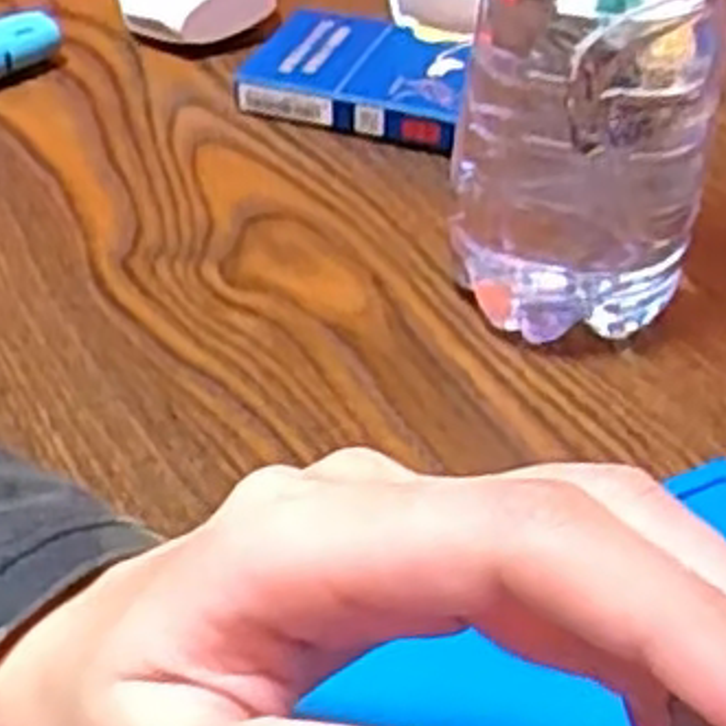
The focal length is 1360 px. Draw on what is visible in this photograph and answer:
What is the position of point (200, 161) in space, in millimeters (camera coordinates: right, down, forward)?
(-52, -64, 439)

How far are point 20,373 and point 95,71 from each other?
6.45 inches

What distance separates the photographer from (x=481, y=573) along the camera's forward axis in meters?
0.161

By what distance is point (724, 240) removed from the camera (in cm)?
40.5

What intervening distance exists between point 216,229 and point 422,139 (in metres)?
0.078

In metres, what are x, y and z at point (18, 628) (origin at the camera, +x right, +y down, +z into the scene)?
(-0.058, 0.045, 0.225)

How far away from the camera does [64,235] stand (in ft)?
1.340

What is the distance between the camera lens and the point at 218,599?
0.181 metres

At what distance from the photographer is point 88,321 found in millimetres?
378

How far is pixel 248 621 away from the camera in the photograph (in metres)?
0.181

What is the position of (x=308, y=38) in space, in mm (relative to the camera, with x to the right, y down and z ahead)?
(-19, -111, 474)

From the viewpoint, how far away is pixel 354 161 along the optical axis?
442 mm

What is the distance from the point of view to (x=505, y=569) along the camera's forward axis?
0.523 ft

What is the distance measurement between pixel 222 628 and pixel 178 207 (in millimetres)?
255

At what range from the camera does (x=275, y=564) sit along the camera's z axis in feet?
0.583

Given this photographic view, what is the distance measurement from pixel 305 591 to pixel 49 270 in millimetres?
242

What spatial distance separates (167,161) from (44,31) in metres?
0.085

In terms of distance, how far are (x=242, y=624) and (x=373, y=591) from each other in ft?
0.070
